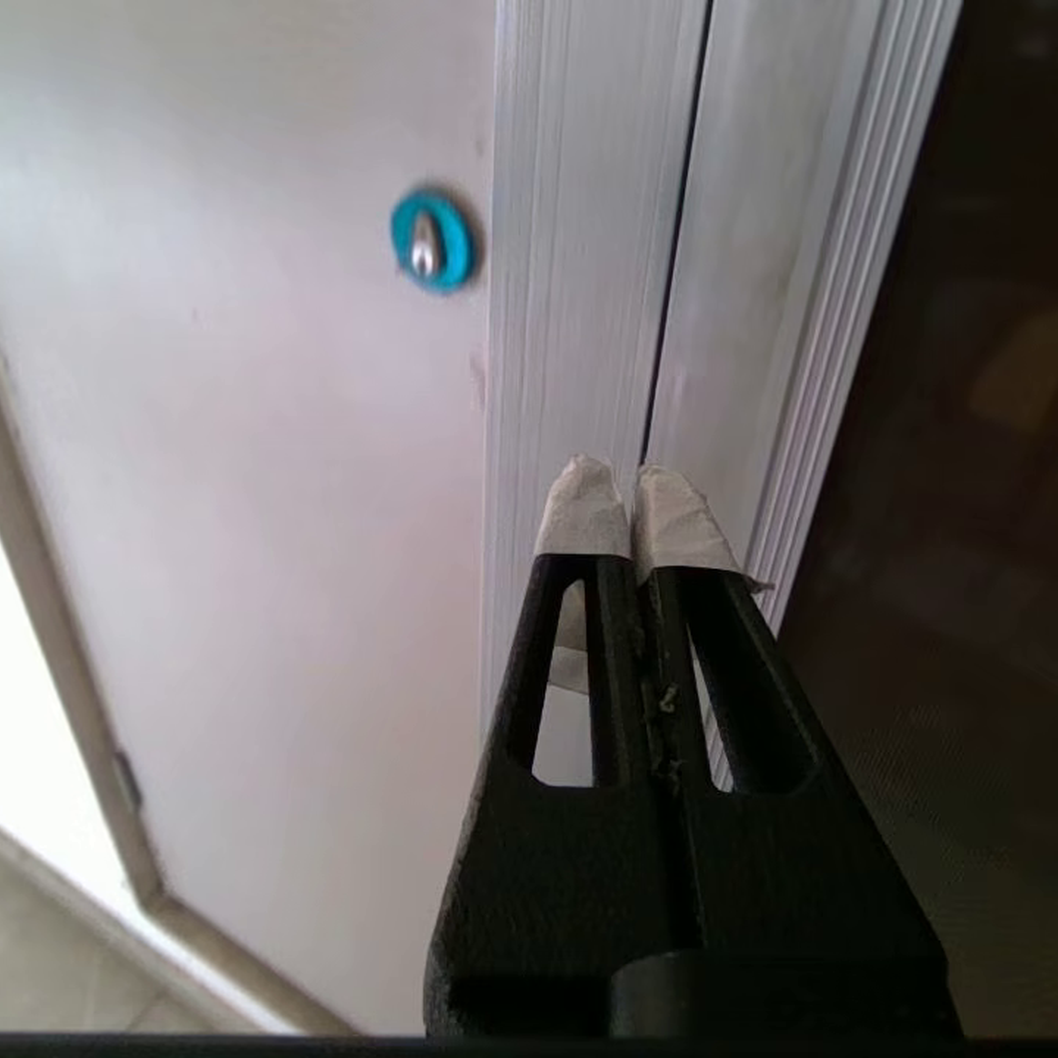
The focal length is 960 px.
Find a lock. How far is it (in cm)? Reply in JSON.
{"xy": [432, 240], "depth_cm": 45.3}
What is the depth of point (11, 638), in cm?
99.8
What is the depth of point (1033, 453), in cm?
29.6
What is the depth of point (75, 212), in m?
0.612
